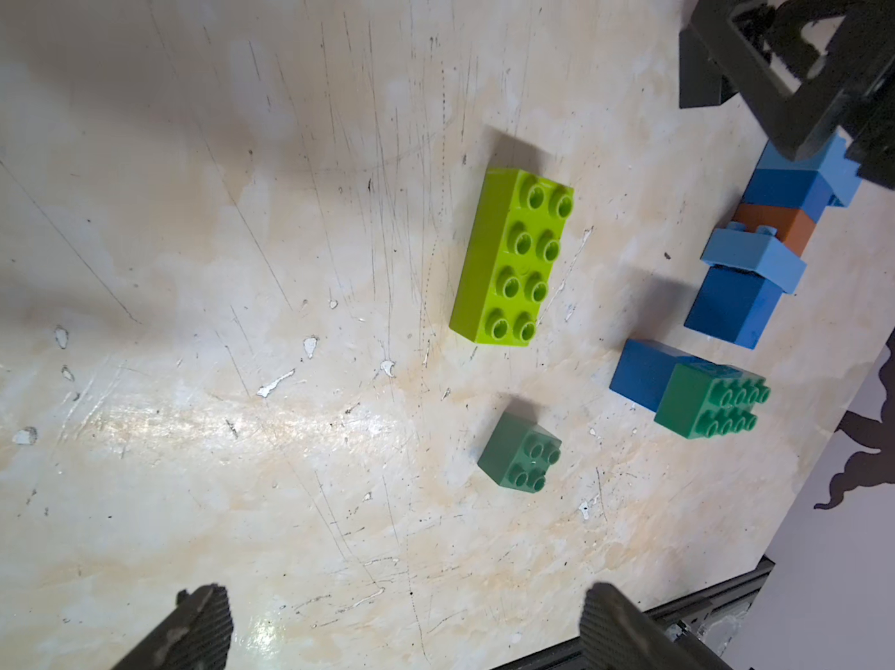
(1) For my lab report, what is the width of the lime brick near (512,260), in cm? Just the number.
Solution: 4
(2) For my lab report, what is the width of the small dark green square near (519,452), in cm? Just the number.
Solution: 4
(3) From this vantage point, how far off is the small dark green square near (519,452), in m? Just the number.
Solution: 0.22
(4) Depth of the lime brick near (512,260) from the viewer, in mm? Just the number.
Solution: 170
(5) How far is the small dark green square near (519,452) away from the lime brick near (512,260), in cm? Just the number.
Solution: 9
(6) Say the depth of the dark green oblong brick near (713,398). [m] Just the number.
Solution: 0.21
